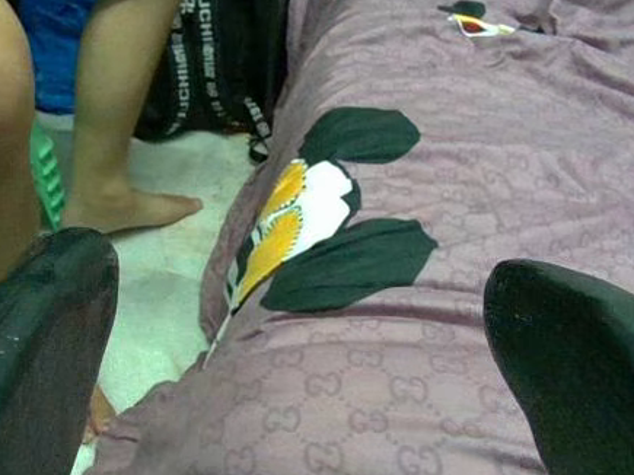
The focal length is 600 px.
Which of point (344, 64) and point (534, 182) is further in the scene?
point (344, 64)

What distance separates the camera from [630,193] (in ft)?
1.383

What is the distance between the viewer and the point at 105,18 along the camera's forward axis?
767 mm

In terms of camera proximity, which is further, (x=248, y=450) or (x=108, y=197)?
(x=108, y=197)

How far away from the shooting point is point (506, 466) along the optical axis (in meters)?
0.218

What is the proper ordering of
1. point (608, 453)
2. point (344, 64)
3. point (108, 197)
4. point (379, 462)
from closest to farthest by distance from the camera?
1. point (608, 453)
2. point (379, 462)
3. point (344, 64)
4. point (108, 197)

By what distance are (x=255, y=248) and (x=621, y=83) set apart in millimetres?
373

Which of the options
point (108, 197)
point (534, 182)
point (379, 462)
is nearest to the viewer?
point (379, 462)

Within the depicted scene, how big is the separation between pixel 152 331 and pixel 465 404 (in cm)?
66.0

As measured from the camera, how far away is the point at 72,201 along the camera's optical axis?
0.878 meters

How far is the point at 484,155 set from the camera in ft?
1.461

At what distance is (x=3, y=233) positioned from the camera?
534 millimetres

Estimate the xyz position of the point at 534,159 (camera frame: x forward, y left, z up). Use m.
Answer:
(0.444, -0.156, 0.057)

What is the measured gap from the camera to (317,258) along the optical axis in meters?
0.353

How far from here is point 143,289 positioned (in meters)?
0.893

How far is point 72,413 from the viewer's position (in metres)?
0.082

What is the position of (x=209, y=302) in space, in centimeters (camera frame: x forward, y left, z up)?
(86.2, 16.0, -9.5)

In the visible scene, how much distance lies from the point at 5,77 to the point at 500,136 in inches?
15.03

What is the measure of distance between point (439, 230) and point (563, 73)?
309mm

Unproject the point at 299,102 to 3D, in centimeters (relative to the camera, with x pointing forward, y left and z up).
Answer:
(60.8, 1.9, 13.9)

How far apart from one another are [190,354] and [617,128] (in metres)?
0.574

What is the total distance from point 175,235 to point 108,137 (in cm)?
22.3

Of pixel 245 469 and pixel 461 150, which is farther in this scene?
pixel 461 150
